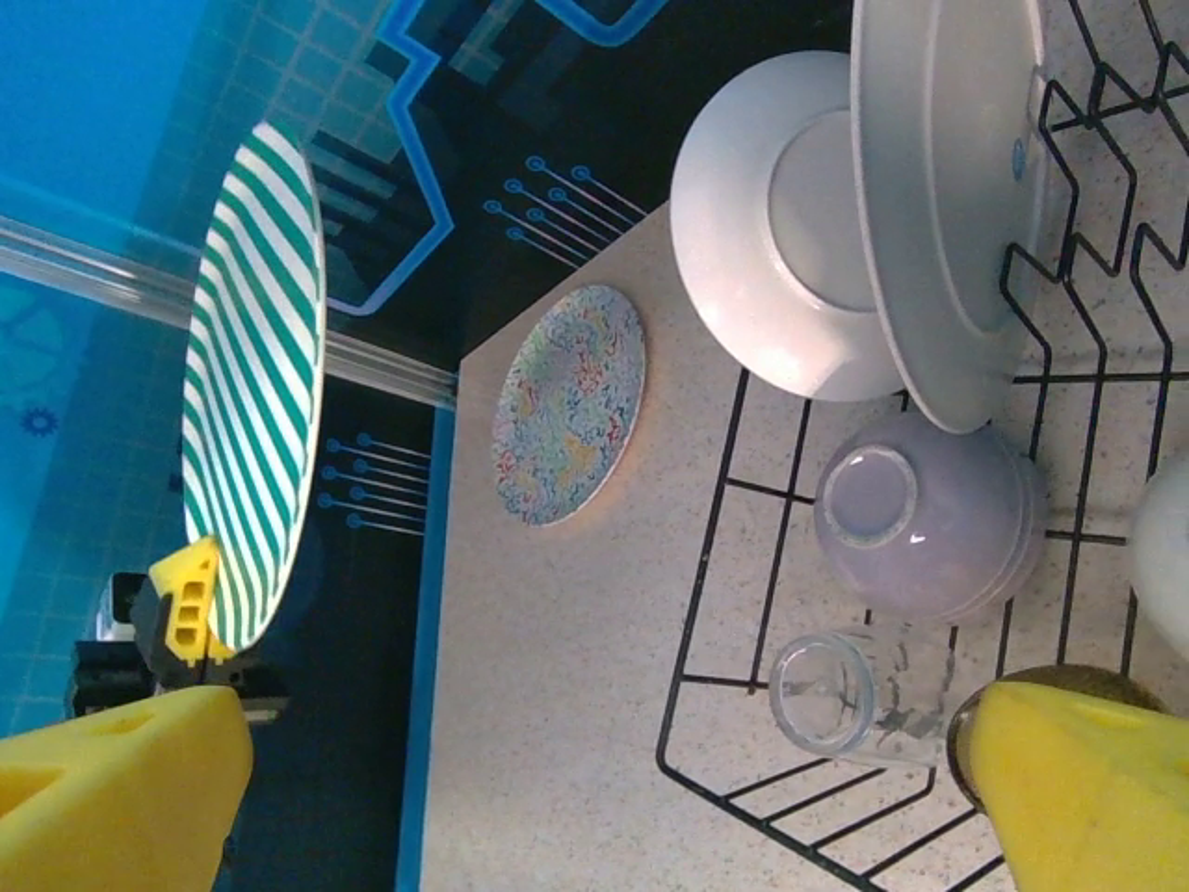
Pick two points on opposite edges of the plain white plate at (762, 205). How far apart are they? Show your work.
Actual size ≈ 17.8 cm
Edge pixels: (747, 70), (801, 395)
Apparent size = √((801 - 747)² + (395 - 70)²) = 329 px
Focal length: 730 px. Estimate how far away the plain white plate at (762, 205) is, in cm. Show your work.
Depth = focal length · actual size / apparent size = 730 · 17.8 / 329 = 39.5 cm
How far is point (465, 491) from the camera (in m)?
0.887
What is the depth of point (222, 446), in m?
0.379
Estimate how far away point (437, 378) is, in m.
1.015
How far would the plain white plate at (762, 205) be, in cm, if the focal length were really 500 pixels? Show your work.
Depth = focal length · actual size / apparent size = 500 · 17.8 / 329 = 27.1 cm
